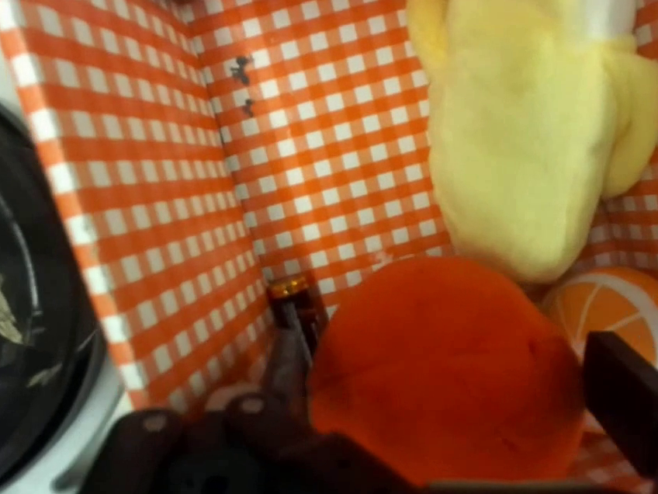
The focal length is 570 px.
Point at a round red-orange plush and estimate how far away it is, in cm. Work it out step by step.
Position in the image: (446, 419)
Edges: (311, 375), (579, 365)
Size in pixels = √((579 - 311)² + (375 - 365)²) = 268 px
Physical size ≈ 7.6 cm
Distance = focal length · physical size / size in pixels = 570 · 7.6 / 268 = 16.2 cm
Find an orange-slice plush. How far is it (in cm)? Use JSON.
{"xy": [648, 323], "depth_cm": 18.2}
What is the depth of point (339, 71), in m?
0.204
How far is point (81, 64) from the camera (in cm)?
11.3
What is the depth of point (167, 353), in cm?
12.3
